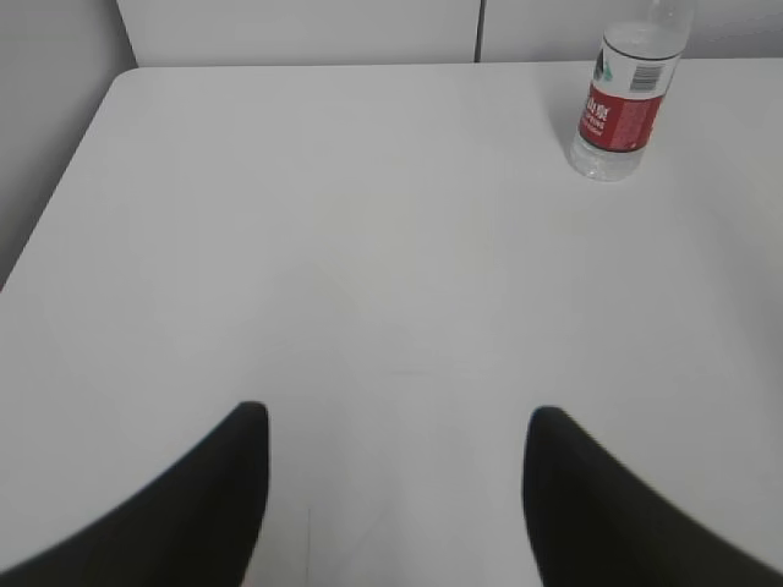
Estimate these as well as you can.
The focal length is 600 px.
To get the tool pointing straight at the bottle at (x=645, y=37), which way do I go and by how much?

right by 0.185m / up by 0.075m

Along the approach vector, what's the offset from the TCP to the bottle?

0.388m

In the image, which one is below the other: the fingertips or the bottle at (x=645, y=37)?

the fingertips

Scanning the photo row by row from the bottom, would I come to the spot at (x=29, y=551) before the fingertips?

yes

